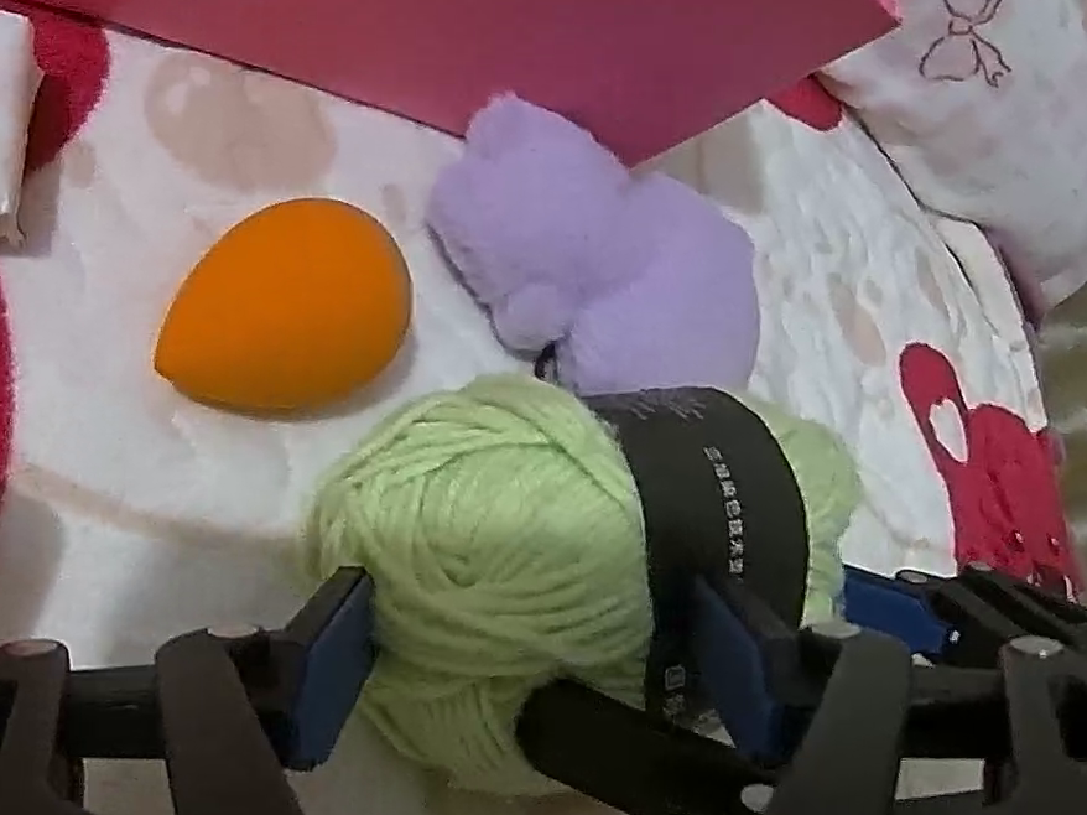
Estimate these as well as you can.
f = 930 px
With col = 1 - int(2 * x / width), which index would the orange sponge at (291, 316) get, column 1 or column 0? column 1
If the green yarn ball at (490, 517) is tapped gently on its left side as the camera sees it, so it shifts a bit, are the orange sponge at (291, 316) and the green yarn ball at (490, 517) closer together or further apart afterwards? further apart
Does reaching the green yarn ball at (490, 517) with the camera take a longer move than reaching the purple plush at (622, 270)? no
